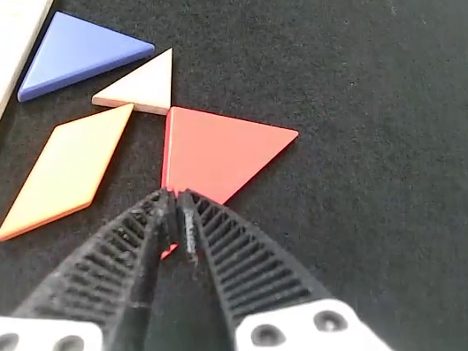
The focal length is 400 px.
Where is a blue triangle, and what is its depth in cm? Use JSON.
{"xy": [75, 52], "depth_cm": 17.6}
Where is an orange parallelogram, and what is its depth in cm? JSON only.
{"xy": [66, 167], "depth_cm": 15.7}
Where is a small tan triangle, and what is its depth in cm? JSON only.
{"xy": [141, 87], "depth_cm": 18.2}
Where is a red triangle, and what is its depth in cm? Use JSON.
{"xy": [214, 154], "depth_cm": 17.9}
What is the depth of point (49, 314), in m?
0.081
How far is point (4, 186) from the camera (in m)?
0.153
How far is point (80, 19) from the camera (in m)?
0.189
